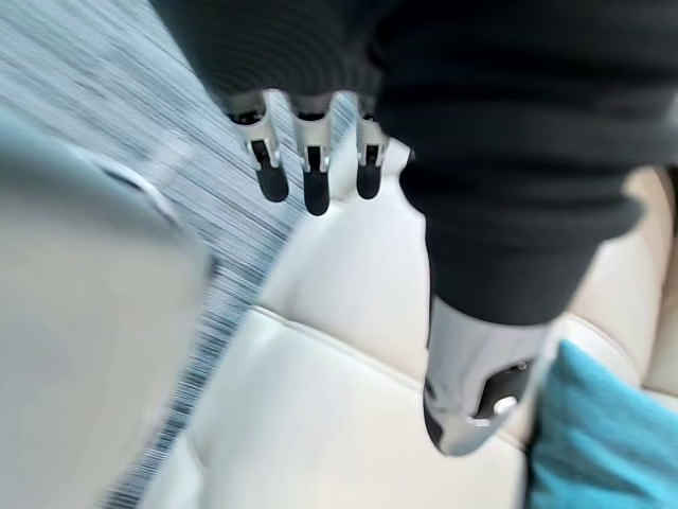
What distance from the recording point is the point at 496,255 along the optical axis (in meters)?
0.062

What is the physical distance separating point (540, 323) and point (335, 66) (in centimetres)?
7.1

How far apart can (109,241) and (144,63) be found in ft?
1.705

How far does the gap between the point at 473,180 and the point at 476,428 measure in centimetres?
7.1

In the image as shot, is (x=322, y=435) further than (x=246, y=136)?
Yes

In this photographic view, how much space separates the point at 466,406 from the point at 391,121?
74 mm

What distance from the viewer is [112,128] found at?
51.2 cm

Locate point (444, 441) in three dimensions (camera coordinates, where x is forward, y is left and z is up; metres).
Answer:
(0.100, -0.029, -0.056)

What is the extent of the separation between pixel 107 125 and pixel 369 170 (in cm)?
53.0

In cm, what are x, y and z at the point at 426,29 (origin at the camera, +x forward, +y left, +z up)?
(5.0, -1.2, 3.5)

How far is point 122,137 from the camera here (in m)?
0.517

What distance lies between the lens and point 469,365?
7.8 cm

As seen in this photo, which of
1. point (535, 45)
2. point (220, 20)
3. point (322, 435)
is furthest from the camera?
point (322, 435)

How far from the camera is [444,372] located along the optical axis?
0.279ft

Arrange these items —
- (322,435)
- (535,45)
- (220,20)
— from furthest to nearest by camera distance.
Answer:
(322,435) → (220,20) → (535,45)

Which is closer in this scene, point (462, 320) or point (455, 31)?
point (455, 31)

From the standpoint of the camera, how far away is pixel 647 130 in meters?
0.049

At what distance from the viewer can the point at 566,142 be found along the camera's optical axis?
0.049 meters

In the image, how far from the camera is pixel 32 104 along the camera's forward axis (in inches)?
18.23

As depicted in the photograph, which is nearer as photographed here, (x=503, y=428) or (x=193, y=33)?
(x=193, y=33)

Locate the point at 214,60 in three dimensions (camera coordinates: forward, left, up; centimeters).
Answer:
(7.8, 3.2, 4.8)

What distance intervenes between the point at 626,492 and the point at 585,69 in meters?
0.474

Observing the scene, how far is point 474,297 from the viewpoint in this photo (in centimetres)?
6.9
